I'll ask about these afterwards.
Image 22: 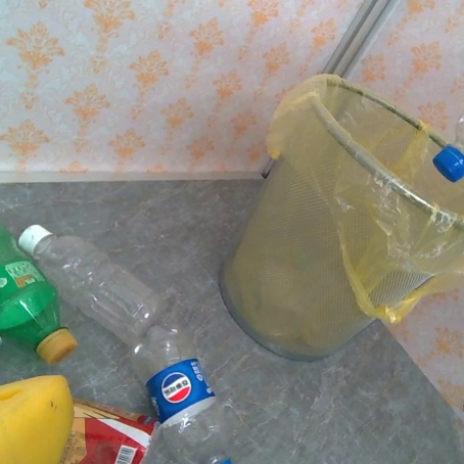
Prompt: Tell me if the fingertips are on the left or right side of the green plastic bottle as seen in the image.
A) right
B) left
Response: A

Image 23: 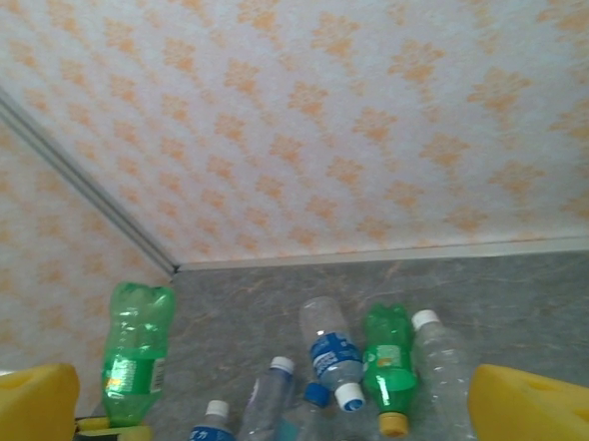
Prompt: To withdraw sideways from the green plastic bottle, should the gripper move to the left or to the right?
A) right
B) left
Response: A

